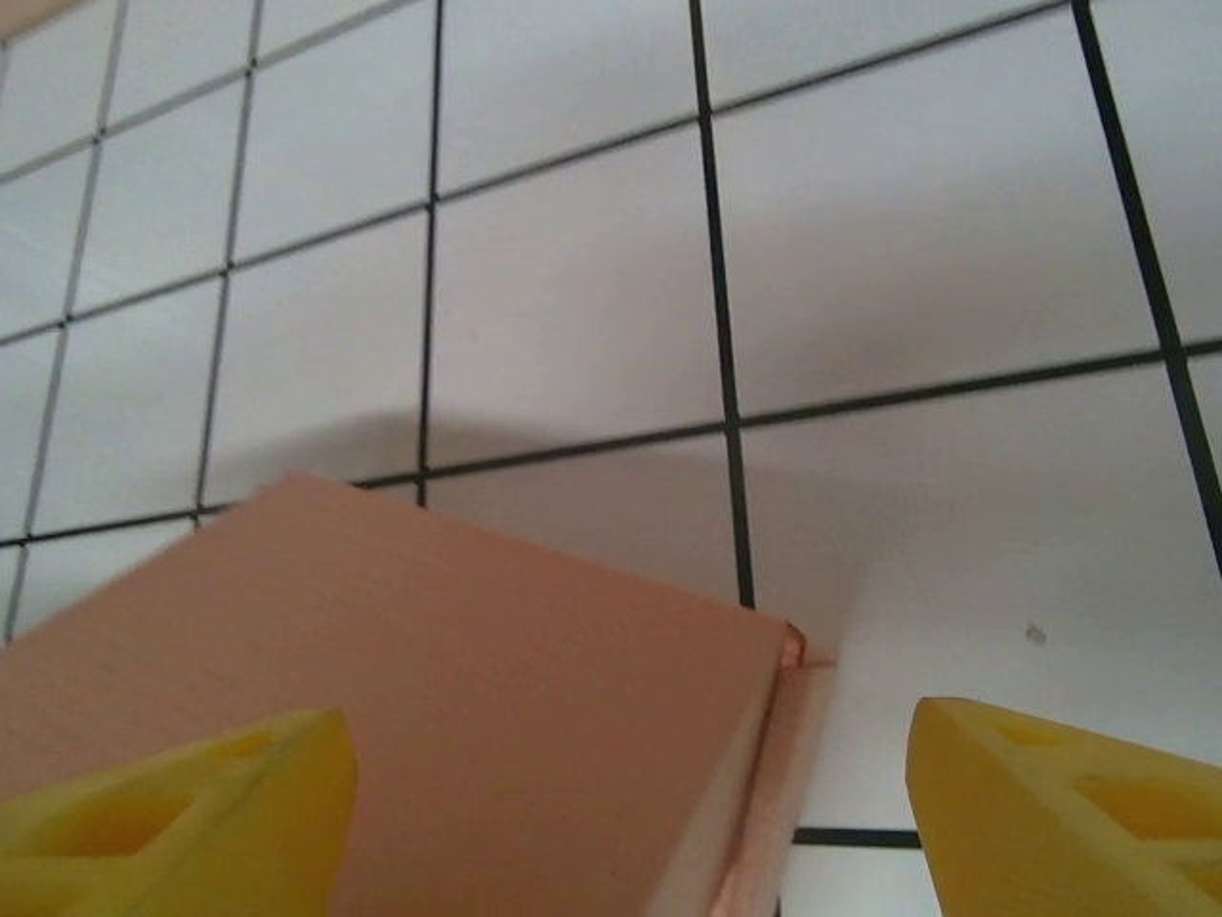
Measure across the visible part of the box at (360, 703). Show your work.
True size ≈ 17.6 cm
Edges: (66, 611), (789, 839)
Size in the image = √((789 − 66)² + (839 − 611)²) = 758 px
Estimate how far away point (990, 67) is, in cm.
19.8
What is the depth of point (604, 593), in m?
0.16
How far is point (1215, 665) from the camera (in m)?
0.15
